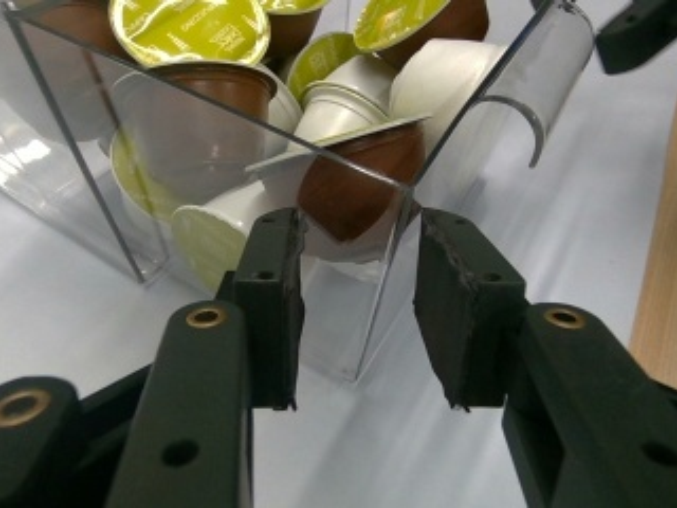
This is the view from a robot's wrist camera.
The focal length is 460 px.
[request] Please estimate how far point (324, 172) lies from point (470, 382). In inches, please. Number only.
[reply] 2
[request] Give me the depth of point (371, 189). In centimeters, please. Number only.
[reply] 9
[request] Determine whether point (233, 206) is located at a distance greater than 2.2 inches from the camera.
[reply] Yes.
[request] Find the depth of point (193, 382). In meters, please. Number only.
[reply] 0.06
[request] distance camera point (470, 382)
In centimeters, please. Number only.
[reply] 8
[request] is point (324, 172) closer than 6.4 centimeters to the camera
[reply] No.
